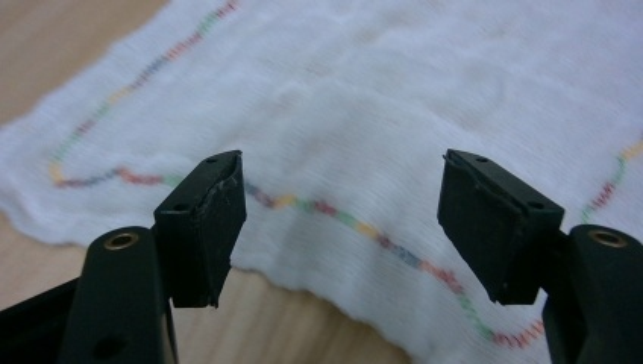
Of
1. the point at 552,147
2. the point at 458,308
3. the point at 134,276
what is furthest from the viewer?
the point at 552,147

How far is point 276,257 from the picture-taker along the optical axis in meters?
0.141

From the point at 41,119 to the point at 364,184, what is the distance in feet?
0.536

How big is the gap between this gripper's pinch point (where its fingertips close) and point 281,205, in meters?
0.049

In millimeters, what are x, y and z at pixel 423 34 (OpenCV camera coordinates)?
(56, -81, 180)

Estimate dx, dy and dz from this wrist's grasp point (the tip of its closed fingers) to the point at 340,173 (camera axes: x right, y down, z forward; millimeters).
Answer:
(4, 1, 42)

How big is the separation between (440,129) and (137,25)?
17.5 centimetres

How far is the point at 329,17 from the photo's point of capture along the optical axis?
18.3 centimetres

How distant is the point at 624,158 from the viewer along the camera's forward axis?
0.151 m

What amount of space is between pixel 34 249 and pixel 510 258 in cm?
18.0

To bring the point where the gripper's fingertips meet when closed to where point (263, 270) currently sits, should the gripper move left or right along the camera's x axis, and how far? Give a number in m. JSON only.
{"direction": "left", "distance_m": 0.029}

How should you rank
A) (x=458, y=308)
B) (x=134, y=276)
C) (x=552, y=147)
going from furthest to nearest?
1. (x=552, y=147)
2. (x=458, y=308)
3. (x=134, y=276)

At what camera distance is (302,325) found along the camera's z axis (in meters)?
0.131

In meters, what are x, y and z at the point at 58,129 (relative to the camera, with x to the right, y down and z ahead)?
(-0.131, -0.026, 0.162)

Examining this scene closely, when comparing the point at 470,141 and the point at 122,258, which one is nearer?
the point at 122,258

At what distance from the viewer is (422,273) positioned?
134 mm

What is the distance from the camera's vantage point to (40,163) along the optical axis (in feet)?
0.511

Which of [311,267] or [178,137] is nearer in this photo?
[311,267]

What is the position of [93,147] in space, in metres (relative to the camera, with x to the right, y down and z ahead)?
(-0.111, -0.017, 0.159)

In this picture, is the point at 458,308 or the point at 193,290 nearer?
the point at 193,290

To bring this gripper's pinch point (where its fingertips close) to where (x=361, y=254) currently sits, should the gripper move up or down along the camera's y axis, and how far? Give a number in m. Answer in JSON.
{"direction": "down", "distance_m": 0.035}

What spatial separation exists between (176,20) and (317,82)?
91 millimetres

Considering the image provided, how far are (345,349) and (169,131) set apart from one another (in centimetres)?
12.8

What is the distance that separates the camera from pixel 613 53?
0.172m

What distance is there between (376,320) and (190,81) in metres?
0.148

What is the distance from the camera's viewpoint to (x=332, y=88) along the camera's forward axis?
167mm

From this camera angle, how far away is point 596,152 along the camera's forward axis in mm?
153
